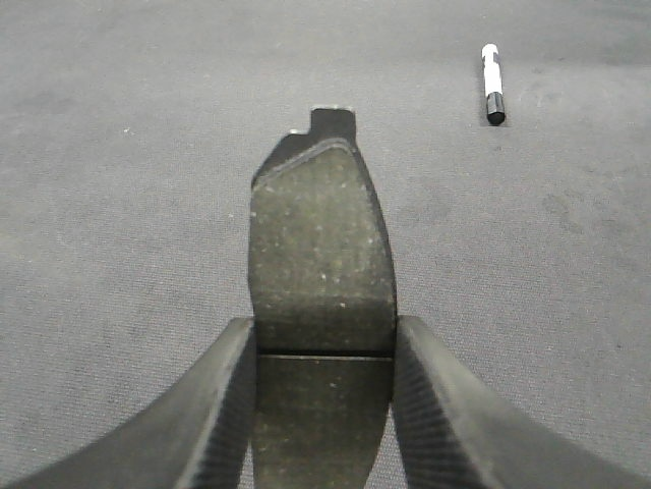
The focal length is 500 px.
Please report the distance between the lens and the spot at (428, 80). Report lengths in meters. 0.564
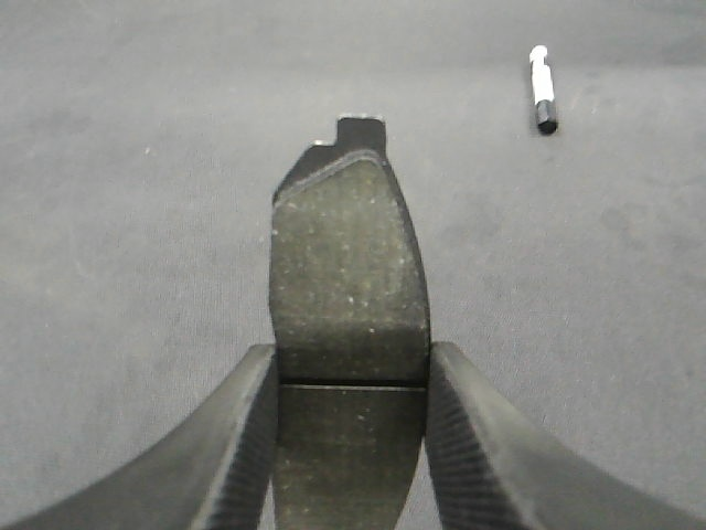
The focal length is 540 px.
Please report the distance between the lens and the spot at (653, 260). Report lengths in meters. 0.388
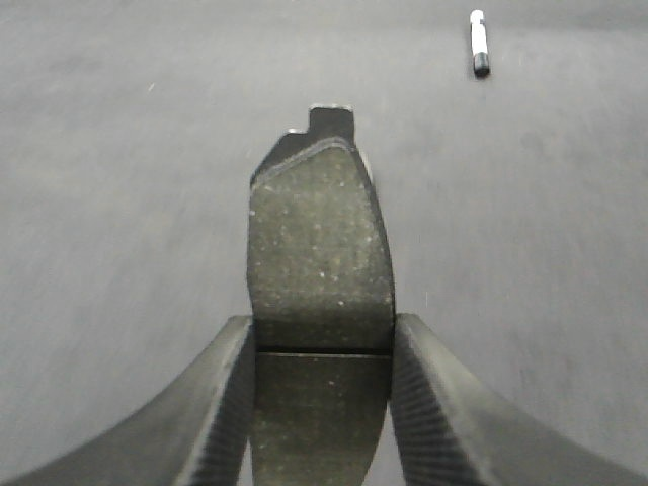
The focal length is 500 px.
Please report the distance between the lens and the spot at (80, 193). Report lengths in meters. 0.471
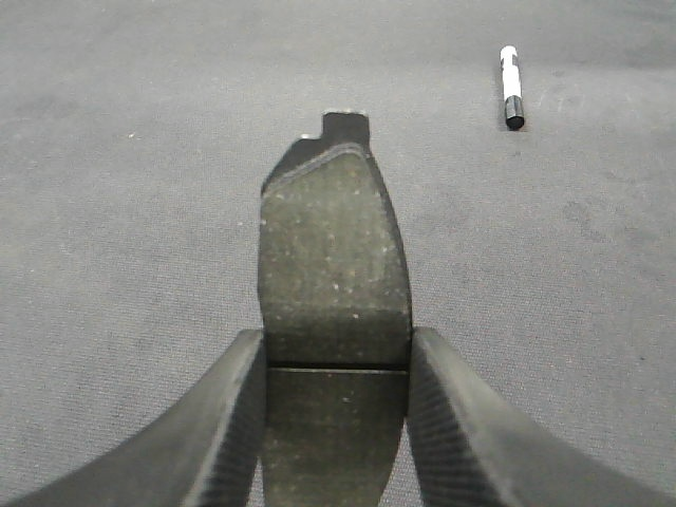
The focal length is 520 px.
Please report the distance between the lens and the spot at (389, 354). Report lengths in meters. 0.119
